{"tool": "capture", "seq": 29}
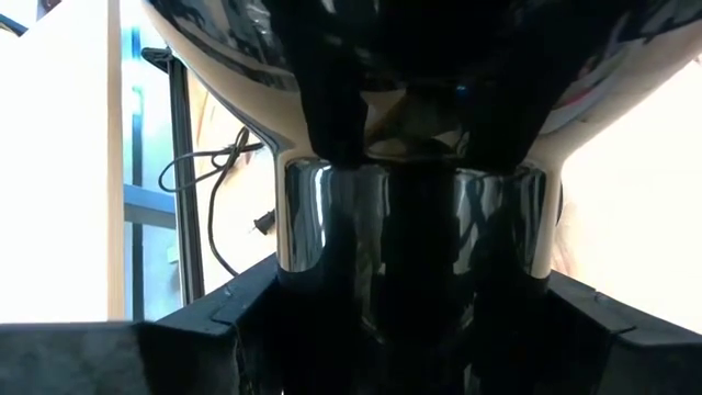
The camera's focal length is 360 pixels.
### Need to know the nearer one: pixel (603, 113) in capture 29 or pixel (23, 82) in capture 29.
pixel (603, 113) in capture 29

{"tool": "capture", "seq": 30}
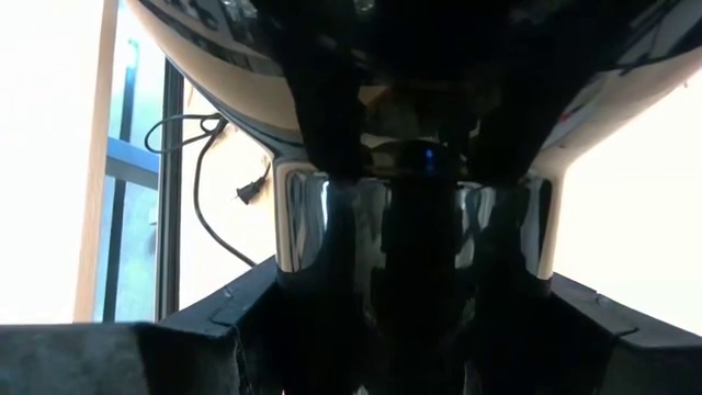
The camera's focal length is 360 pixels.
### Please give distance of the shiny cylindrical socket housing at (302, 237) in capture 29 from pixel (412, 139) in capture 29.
approx. 3.1 cm

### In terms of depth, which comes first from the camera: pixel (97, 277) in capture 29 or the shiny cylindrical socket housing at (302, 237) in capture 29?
the shiny cylindrical socket housing at (302, 237) in capture 29

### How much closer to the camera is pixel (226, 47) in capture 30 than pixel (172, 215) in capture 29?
98.5 cm

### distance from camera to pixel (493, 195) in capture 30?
approx. 6.5 cm

